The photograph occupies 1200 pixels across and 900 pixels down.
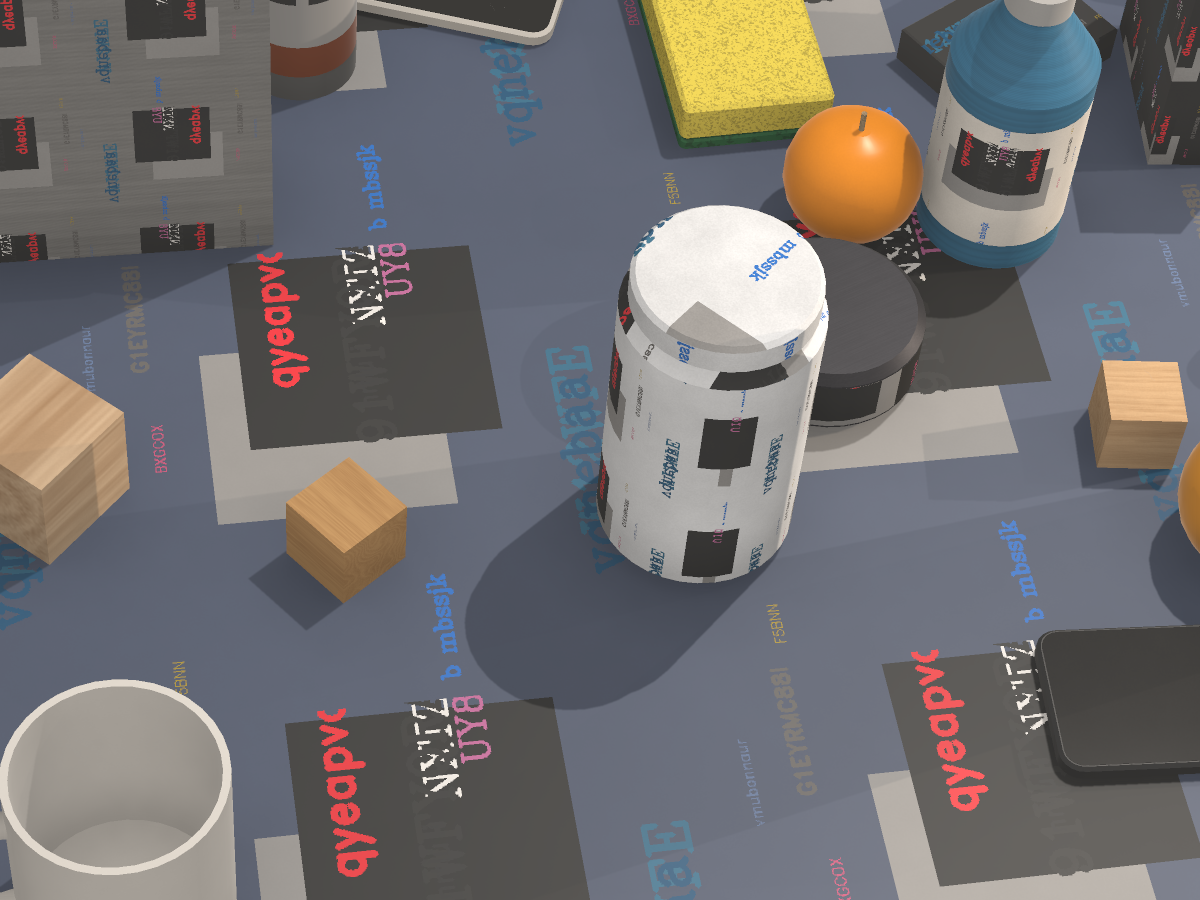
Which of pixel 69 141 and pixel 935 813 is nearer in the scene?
pixel 935 813

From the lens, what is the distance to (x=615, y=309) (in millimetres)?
1420

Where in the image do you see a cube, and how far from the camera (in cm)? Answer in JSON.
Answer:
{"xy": [56, 458], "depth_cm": 128.5}

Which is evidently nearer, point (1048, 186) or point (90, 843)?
point (90, 843)

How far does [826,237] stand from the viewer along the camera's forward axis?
4.716ft

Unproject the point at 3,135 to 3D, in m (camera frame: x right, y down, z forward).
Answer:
(-0.250, -0.132, 1.349)

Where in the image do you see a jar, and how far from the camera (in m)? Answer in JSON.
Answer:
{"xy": [710, 392], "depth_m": 1.226}

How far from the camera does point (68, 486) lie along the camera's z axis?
1293mm

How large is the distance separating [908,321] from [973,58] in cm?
11.6

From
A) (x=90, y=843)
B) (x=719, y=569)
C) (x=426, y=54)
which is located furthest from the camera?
(x=426, y=54)

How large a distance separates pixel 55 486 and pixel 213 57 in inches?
7.56

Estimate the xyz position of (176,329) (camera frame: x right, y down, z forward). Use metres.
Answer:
(-0.184, -0.052, 1.395)

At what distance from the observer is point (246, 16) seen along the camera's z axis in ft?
4.318

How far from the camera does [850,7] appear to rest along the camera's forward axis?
5.078 feet

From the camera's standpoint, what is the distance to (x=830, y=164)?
1412mm

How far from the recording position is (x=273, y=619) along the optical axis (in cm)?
130.5

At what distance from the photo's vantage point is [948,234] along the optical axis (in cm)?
144.4

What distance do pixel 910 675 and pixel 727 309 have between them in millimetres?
186

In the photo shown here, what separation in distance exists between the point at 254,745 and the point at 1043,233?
434mm
